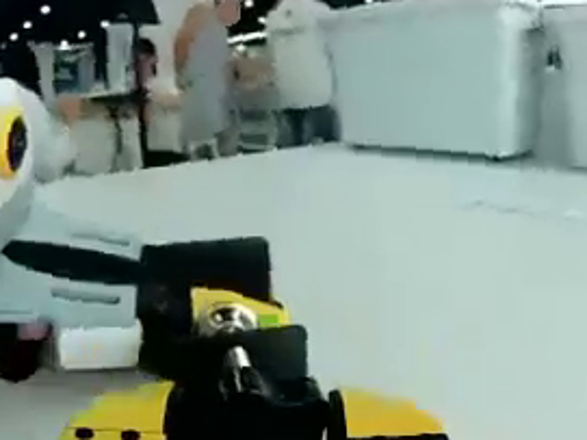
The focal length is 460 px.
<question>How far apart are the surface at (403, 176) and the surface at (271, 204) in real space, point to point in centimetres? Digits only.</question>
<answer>22.9</answer>
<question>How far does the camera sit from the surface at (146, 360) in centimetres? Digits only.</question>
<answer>16.6</answer>
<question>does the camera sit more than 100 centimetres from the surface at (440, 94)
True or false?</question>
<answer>False.</answer>
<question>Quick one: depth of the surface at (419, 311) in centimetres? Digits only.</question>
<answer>24.5</answer>
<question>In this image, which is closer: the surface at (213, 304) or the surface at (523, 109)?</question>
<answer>surface at (213, 304)</answer>
